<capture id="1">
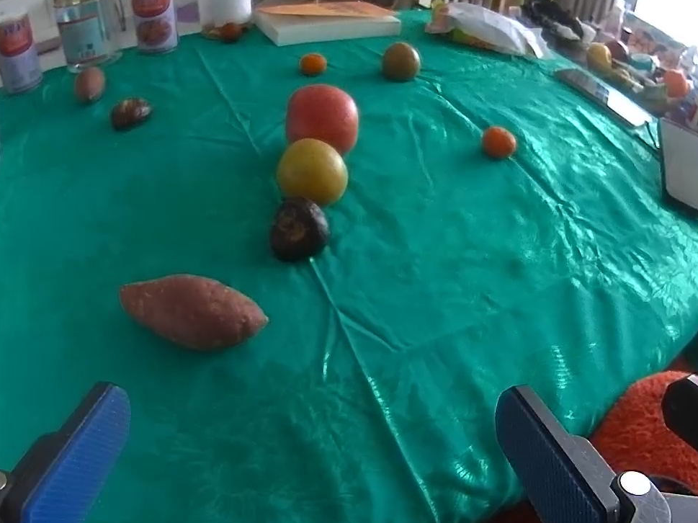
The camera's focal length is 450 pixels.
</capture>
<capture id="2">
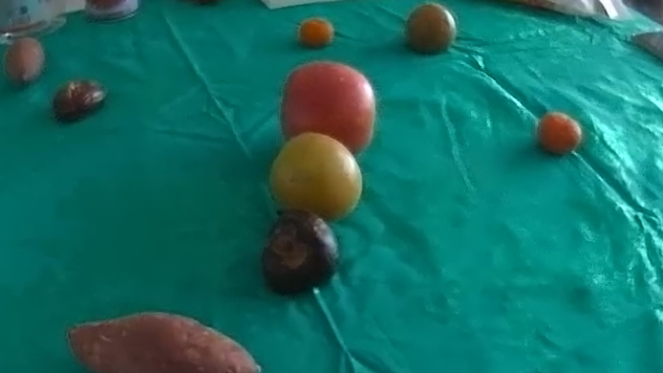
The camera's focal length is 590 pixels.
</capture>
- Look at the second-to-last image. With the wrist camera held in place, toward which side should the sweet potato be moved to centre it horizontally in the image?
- Right.
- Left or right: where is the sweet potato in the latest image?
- Left.
